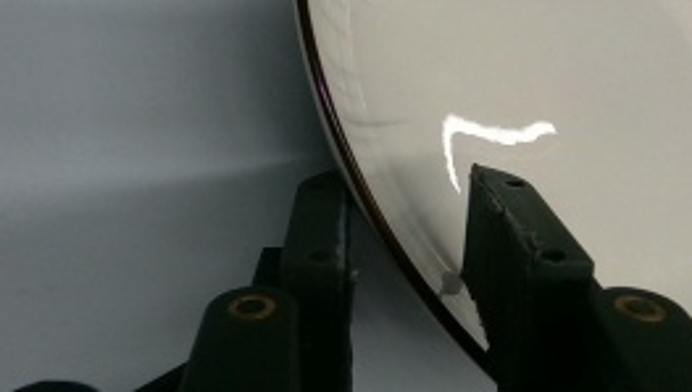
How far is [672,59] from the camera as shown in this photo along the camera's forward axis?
16.4cm

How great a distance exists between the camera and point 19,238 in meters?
0.097

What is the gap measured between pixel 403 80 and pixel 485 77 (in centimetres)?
2.3

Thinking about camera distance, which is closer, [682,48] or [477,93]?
[477,93]

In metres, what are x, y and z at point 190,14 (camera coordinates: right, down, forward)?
(-0.032, -0.037, 0.117)

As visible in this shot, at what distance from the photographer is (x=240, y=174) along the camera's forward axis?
113 millimetres

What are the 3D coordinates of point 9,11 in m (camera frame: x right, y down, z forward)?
(-0.062, -0.034, 0.105)

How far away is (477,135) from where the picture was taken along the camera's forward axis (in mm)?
129

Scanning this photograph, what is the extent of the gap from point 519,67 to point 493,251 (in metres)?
0.074

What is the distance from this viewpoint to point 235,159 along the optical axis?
0.114 m

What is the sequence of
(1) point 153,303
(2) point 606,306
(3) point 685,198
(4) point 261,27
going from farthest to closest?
(3) point 685,198 > (4) point 261,27 > (1) point 153,303 > (2) point 606,306

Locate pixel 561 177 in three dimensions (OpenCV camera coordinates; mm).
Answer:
(52, -4, 136)

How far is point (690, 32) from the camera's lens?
16.9cm

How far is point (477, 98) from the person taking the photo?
132 millimetres

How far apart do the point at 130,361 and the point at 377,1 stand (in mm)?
88

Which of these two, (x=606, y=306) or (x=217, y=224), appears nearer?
(x=606, y=306)

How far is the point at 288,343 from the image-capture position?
0.063 metres

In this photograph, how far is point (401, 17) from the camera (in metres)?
0.128

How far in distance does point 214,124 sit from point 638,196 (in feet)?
0.347

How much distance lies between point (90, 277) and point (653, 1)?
0.168 m

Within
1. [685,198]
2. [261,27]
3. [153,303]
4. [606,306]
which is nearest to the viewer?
[606,306]

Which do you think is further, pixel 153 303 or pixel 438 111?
pixel 438 111

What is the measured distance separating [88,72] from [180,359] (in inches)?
2.19
